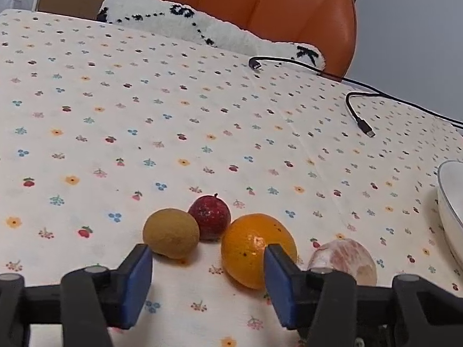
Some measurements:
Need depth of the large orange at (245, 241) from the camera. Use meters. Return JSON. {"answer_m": 0.185}
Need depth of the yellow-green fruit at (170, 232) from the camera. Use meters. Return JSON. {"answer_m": 0.188}
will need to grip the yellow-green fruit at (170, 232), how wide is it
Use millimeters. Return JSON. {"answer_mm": 27}
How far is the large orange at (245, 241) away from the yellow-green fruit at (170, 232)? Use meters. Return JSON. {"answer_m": 0.036}
